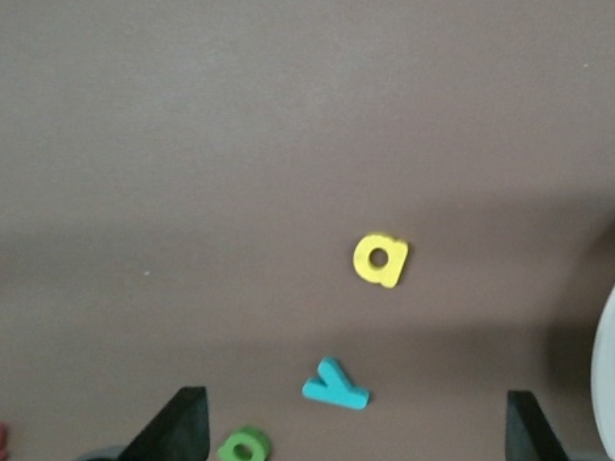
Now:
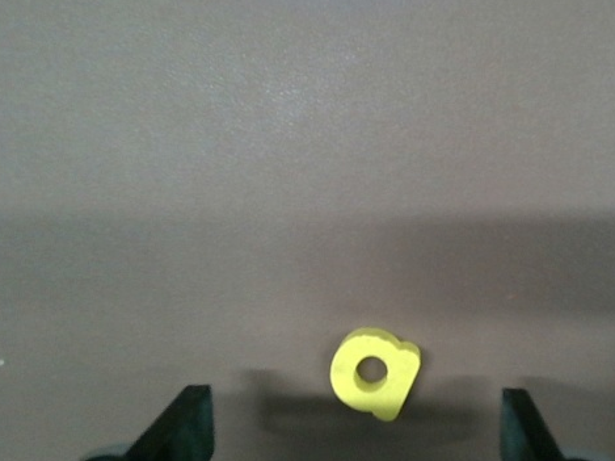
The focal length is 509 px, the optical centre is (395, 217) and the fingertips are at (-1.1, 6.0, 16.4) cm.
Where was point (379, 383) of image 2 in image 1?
[383, 264]
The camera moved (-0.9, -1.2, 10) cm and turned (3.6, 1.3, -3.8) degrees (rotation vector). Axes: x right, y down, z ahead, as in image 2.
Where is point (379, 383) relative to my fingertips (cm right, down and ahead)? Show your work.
Same point in image 1: (383, 264)
Lens distortion: small
Corrected for the turn = (383, 264) rotated by (-3.6, -1.3, 3.8) degrees = (367, 295)
Disparity in y = 295 − 383 = -88 px
Pixels from centre = 295 − 217 = 78 px
Depth = (focal length × move down − pixels from centre × move ahead) / disparity = (509 × (-1.2) − 78 × 10) / (-88) = (-610.8 − 780) / (-88) = -1390.8 / (-88) = 15.8 cm
Right of the camera = (x − centre x) × depth / focal length = (379 − 395) × 15.8 / 509 = -0.5 cm
Down from the camera = (y − centre y) × depth / focal length = (383 − 217) × 15.8 / 509 = 5.2 cm
From the fingertips = (right, down, depth) − fingertips = (-0.5, 5.2, 15.8) − (-1.1, 6.0, 16.4) = (0.6, -0.8, -0.6) cm
Is that point where the fingertips would close? yes
